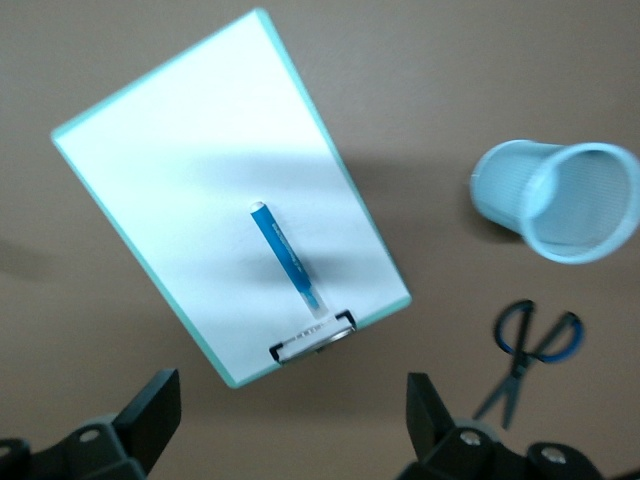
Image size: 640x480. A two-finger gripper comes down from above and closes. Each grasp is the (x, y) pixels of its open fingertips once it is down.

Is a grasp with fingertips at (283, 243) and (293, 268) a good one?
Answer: No

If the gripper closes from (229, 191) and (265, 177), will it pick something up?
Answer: No

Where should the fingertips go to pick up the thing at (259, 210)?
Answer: [[272, 266], [305, 249]]

